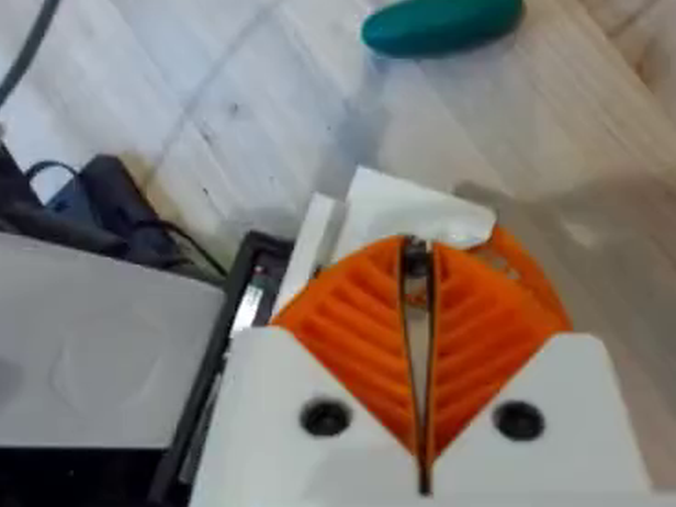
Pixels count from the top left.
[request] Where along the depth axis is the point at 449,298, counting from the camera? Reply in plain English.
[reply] Approximately 15.3cm.
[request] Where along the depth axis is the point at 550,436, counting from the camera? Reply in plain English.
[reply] It's 10.9cm away.
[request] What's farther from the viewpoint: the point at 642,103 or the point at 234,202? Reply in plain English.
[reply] The more distant is the point at 234,202.
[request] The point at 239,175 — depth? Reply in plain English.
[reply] Roughly 43.6cm from the viewpoint.
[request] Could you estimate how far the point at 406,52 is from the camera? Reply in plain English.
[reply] Close to 37.2cm.
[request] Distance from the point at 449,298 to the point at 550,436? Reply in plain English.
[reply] They're about 4.9cm apart.
